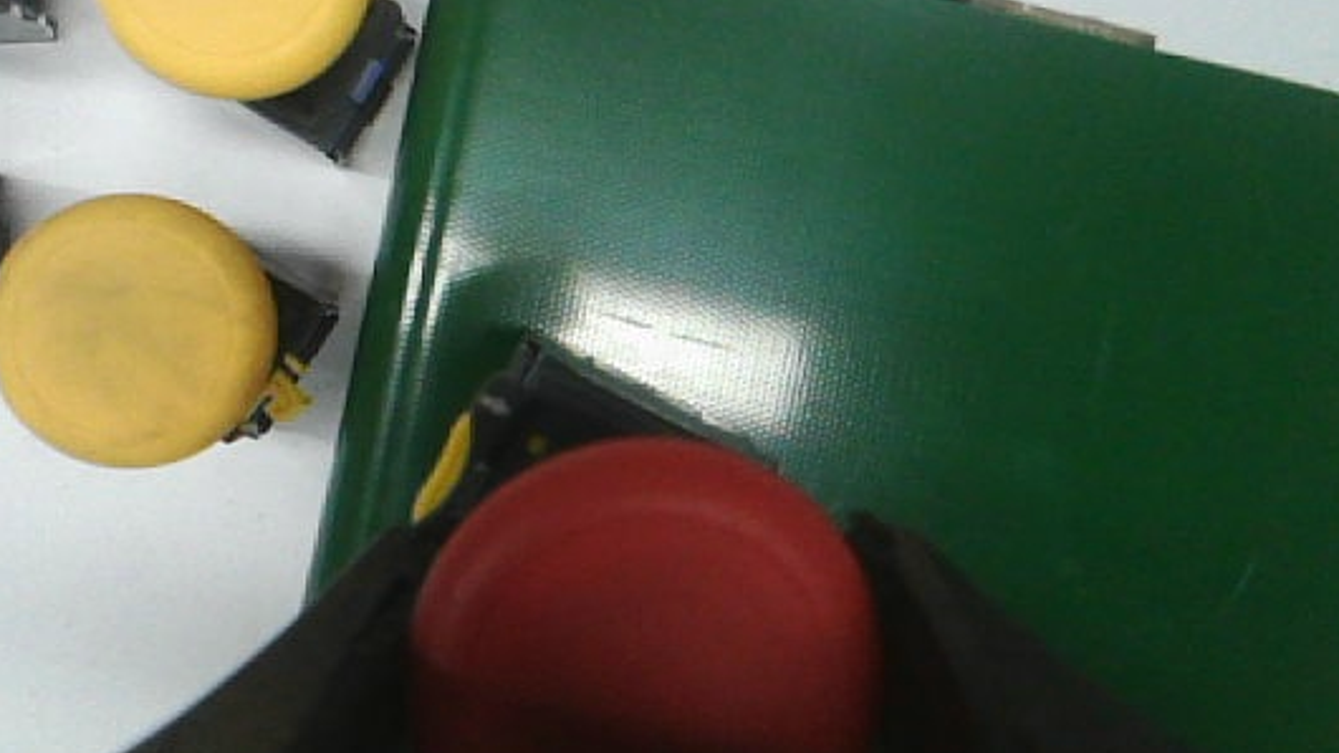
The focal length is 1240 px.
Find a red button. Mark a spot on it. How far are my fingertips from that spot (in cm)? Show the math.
Where the fingertips would meet: pixel (639, 684), depth ~ 11.6 cm
Red button: pixel (645, 627), depth ~ 9.7 cm
Ahead = object depth - fingertip depth = 9.7 - 11.6 = -1.9 cm
Right of the fingertips ~ 0.1 cm
Down from the fingertips ~ -1.0 cm
Straight-line distance = sqrt(ahead**2 + right**2 + down**2) = sqrt((-1.9)**2 + 0.1**2 + (-1.0)**2) = 2.1 cm
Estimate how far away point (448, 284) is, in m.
0.18
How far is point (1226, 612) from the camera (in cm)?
19.9
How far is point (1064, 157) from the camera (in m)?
0.19
